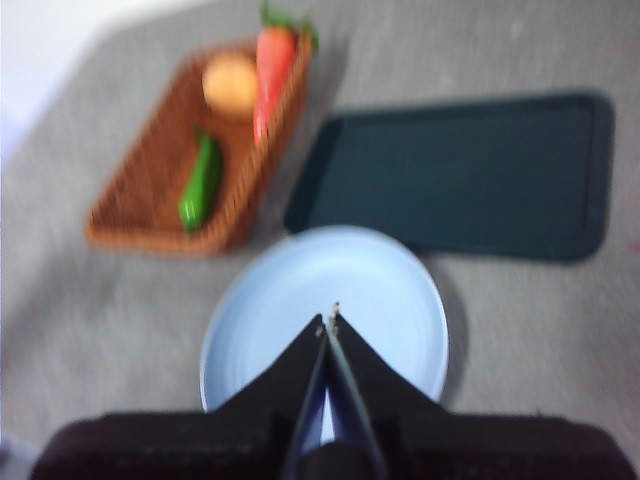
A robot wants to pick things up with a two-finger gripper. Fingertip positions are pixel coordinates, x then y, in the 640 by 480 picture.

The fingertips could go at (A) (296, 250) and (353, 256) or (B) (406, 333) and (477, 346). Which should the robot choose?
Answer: B

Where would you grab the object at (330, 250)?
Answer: [[321, 226], [326, 281]]

